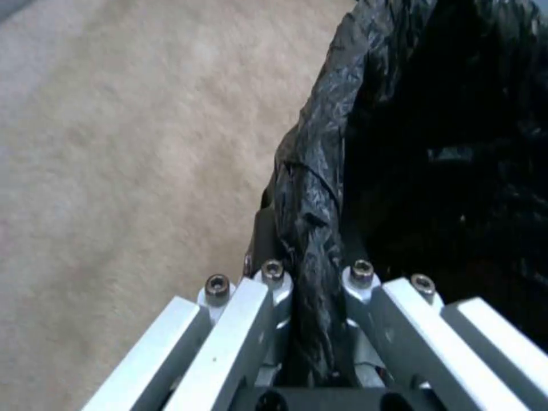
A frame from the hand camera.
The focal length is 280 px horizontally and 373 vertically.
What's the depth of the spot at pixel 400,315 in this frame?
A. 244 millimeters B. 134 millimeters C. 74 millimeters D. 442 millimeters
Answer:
C. 74 millimeters
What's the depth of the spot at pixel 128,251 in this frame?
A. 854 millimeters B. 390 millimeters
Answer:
B. 390 millimeters
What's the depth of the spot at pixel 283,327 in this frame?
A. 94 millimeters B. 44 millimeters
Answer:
A. 94 millimeters
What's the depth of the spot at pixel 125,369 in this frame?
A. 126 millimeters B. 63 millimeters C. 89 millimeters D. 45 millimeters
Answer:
B. 63 millimeters
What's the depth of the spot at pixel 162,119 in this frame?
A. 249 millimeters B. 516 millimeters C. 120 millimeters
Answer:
B. 516 millimeters
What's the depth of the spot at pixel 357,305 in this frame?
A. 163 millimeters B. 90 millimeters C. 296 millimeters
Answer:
B. 90 millimeters
